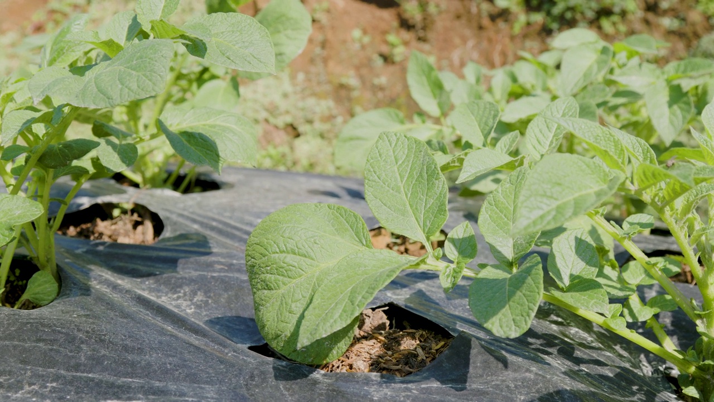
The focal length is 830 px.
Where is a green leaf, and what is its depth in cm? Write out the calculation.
Pixel: (300, 272)
Endpoints: (287, 355), (313, 204)
Apparent span = sqrt((313 - 287)**2 + (355 - 204)**2) = 153 px
Actual span ~ 8.2 cm
Depth = focal length * actual span / apparent span = 830 * 8.2 / 153 = 44.5 cm
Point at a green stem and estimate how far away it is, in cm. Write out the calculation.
Pixel: (625, 335)
Endpoints: (544, 293), (694, 369)
Apparent span = sqrt((694 - 544)**2 + (369 - 293)**2) = 168 px
Actual span ~ 9.3 cm
Depth = focal length * actual span / apparent span = 830 * 9.3 / 168 = 45.9 cm
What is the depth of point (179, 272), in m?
0.593
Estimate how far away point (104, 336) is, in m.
0.478
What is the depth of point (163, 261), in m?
0.612
